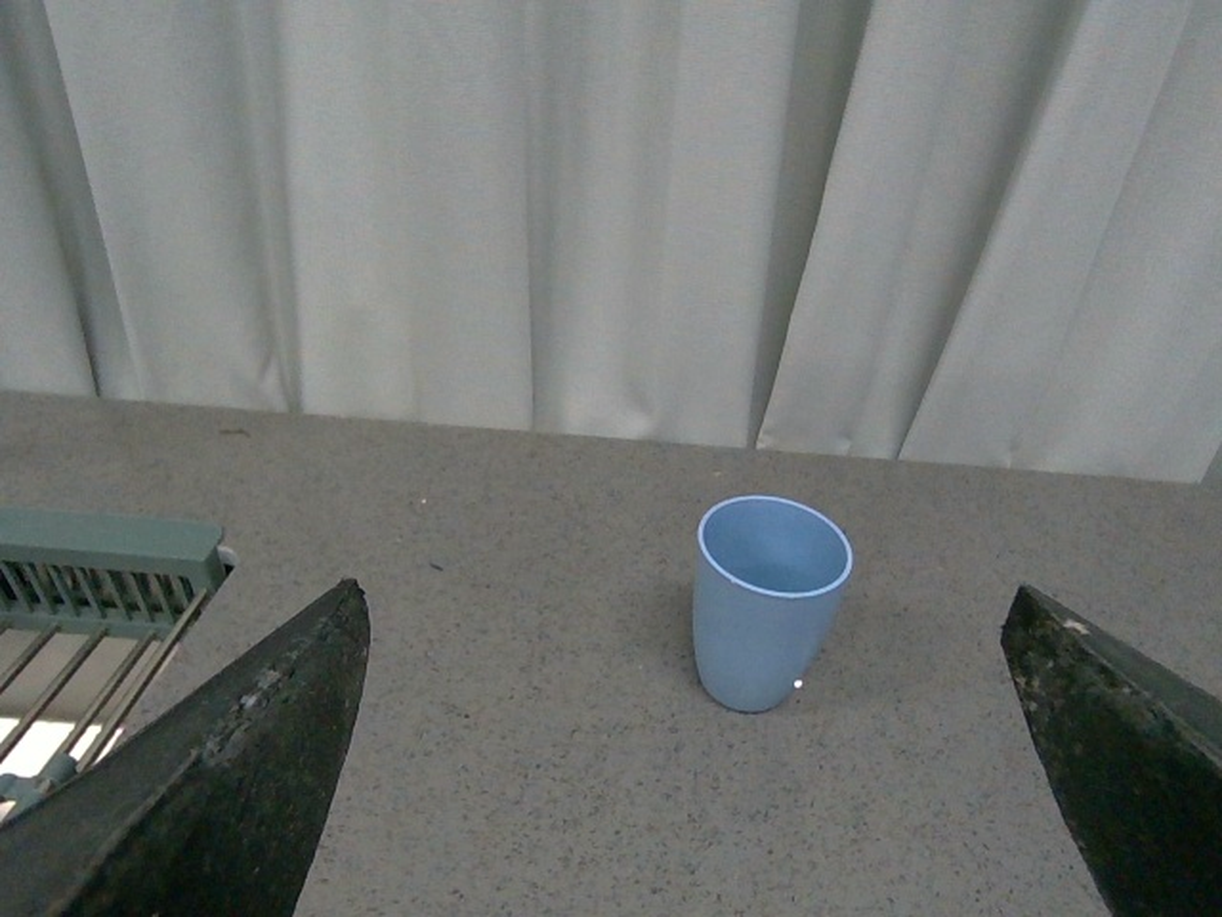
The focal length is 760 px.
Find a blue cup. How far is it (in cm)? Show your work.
Position in the image: (774, 564)
Opposite edges: (764, 709), (778, 497)
Apparent span = sqrt((778 - 764)**2 + (709 - 497)**2) = 212 px
Actual span ~ 11.5 cm
Distance = focal length * actual span / apparent span = 760 * 11.5 / 212 = 41.2 cm
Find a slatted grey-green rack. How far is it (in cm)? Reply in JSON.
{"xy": [90, 574], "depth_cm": 49.3}
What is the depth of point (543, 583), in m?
0.50
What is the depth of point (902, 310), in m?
0.59
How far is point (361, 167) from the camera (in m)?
0.55
